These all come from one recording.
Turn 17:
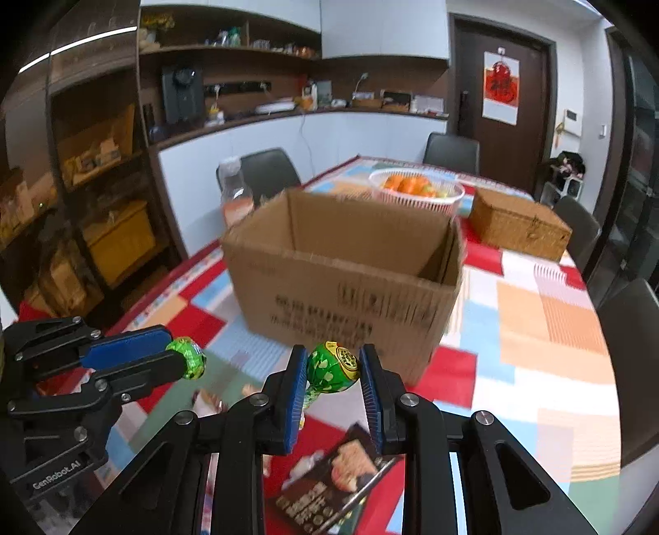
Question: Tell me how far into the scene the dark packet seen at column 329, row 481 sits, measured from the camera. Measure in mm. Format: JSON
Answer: {"estimate_mm": 170}

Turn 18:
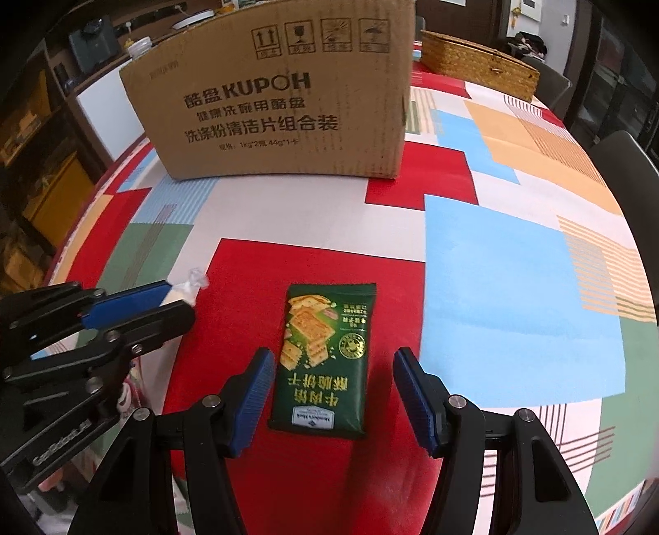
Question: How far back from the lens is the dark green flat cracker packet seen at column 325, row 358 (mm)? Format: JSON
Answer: {"estimate_mm": 125}

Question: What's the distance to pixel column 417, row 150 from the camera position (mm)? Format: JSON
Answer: {"estimate_mm": 216}

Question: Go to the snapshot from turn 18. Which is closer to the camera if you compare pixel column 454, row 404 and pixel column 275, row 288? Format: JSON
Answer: {"estimate": "pixel column 454, row 404"}

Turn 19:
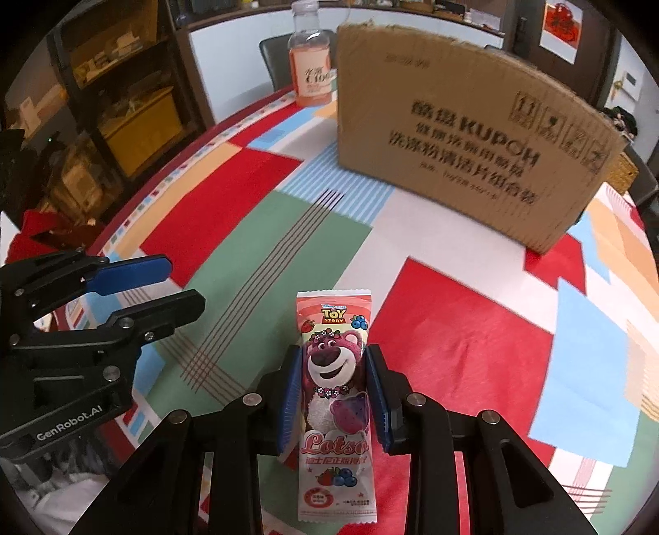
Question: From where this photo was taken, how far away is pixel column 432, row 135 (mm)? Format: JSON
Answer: {"estimate_mm": 161}

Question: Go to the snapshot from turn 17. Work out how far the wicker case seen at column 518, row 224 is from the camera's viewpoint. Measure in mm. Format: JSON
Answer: {"estimate_mm": 437}

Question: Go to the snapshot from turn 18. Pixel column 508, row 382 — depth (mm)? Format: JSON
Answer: {"estimate_mm": 118}

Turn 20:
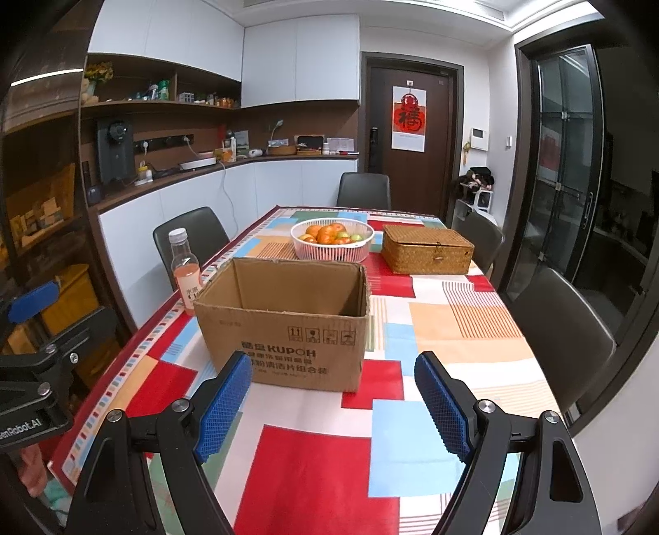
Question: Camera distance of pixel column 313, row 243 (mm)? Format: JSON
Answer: {"estimate_mm": 692}

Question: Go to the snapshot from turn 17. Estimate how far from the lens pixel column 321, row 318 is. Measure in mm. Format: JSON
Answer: {"estimate_mm": 245}

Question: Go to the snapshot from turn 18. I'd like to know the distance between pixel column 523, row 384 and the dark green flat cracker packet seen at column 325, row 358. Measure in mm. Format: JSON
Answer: {"estimate_mm": 124}

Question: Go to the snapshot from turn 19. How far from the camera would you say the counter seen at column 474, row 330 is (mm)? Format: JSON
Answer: {"estimate_mm": 162}

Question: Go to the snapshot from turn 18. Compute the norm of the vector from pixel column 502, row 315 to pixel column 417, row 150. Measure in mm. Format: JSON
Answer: {"estimate_mm": 173}

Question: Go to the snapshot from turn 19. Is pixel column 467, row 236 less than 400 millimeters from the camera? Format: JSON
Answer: {"estimate": true}

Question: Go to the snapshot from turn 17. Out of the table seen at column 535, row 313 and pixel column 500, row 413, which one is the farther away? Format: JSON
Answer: {"estimate": "table seen at column 535, row 313"}

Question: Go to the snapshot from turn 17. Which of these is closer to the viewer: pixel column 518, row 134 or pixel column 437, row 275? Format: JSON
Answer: {"estimate": "pixel column 437, row 275"}

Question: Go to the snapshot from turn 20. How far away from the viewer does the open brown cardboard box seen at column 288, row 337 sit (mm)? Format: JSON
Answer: {"estimate_mm": 305}

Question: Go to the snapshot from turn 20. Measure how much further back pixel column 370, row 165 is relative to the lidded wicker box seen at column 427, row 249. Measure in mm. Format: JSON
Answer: {"estimate_mm": 1657}

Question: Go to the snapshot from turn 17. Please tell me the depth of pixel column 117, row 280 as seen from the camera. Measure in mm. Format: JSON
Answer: {"estimate_mm": 795}

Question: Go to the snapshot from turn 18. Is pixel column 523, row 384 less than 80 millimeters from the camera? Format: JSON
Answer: {"estimate": false}

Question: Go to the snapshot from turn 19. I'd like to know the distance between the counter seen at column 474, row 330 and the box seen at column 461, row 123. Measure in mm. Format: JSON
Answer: {"estimate_mm": 151}

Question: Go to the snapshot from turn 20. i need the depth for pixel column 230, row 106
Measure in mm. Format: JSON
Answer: {"estimate_mm": 1715}

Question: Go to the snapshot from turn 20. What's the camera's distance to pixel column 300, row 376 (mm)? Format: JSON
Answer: {"estimate_mm": 345}

